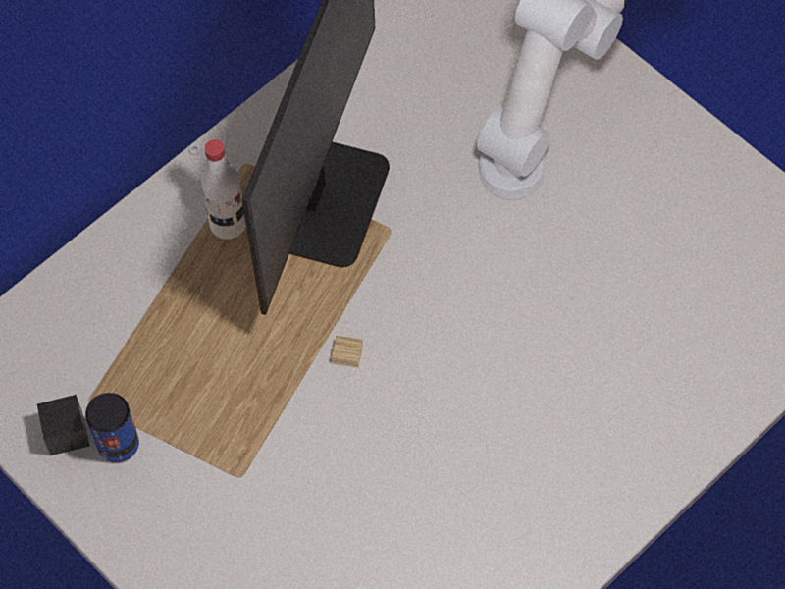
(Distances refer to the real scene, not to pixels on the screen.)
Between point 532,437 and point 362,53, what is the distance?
68.7 cm

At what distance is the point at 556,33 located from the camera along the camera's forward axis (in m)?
3.092

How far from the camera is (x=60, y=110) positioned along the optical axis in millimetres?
4471

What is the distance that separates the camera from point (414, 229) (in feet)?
10.968

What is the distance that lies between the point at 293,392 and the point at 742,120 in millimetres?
1602

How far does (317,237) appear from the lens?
3.326 metres

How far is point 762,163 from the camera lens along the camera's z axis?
338.7 cm

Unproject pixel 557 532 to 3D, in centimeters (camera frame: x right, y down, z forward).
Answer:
(24.8, 35.7, 309.2)

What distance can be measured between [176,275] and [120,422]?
0.340 metres

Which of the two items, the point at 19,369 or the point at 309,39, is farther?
the point at 19,369

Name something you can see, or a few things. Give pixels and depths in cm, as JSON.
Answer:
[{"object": "block", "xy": [346, 351], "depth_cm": 321.2}, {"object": "bottle", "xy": [222, 192], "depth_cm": 321.5}]

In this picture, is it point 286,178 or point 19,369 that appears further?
point 19,369

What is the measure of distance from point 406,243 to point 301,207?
0.723 ft

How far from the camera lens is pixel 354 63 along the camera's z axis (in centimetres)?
329.9

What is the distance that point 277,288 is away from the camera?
3295mm

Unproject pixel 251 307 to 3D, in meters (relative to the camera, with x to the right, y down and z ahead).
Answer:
(-0.224, 0.021, 3.280)

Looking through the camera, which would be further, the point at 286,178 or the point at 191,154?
the point at 191,154

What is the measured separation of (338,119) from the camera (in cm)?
328.6
